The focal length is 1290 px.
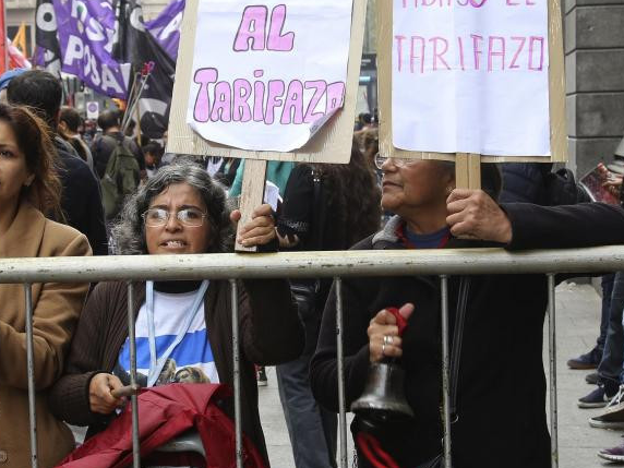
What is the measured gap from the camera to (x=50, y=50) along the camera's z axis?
57.5ft

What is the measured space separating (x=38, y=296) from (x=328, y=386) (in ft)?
2.82

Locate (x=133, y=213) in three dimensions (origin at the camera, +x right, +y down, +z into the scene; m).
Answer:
(-0.53, -0.06, 3.79)

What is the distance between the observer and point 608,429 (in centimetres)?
776

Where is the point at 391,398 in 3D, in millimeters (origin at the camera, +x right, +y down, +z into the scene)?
(177, 370, 2909)

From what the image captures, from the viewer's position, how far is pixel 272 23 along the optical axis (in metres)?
3.02

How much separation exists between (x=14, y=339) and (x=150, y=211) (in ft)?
1.95

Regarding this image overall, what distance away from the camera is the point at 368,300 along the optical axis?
10.6 ft

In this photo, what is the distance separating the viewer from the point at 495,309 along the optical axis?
3.06 m

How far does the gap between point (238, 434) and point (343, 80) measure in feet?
2.78

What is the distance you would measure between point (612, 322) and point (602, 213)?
17.6 ft

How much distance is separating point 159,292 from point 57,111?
307 cm

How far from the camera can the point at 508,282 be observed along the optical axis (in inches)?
122

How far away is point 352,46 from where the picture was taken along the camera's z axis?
3.00 m

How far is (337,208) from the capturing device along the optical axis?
6.64 metres

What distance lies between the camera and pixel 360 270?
2.81 meters

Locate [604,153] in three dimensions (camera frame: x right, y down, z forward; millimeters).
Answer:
(3410, -942, 15226)

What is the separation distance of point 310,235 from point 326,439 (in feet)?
3.42
